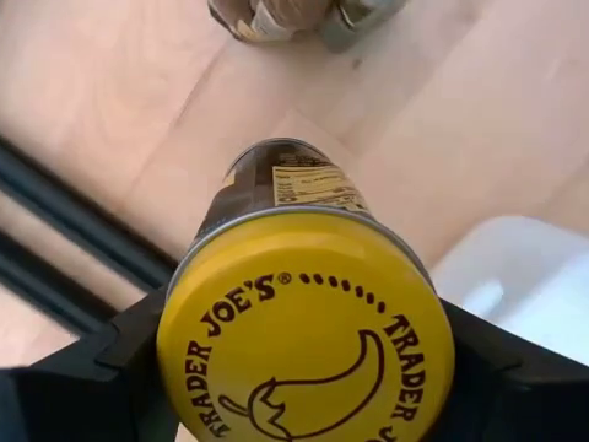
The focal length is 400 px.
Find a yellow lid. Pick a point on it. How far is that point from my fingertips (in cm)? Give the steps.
Where the fingertips would meet: at (286, 295), depth ~ 11.0 cm
Yellow lid: at (304, 343), depth ~ 6.1 cm
Forward = object depth - fingertip depth = 6.1 - 11.0 = -4.9 cm
Right of the fingertips ~ -0.2 cm
Down from the fingertips ~ -0.1 cm
Distance = sqrt(forward**2 + right**2 + down**2) = sqrt((-4.9)**2 + (-0.2)**2 + (-0.1)**2) = 4.9 cm
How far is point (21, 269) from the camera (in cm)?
23.6
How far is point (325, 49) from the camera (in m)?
0.20
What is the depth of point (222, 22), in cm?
19.7
